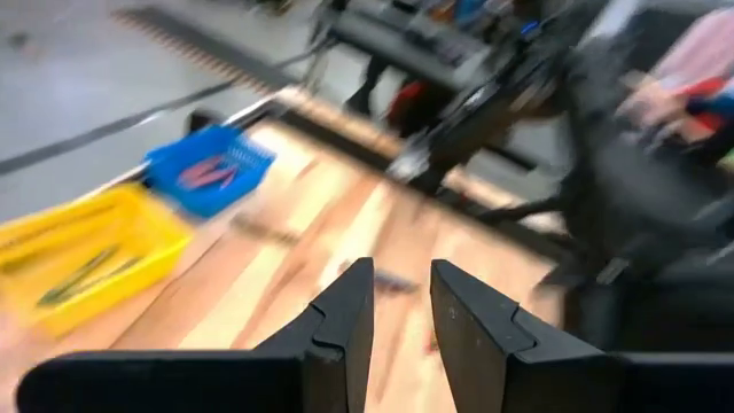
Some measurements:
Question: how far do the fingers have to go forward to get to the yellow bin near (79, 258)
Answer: 26.1 centimeters.

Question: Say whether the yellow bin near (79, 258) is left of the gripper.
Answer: Yes.

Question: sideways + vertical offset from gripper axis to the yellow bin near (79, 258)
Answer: Left: 32.8 centimeters, then down: 13.1 centimeters.

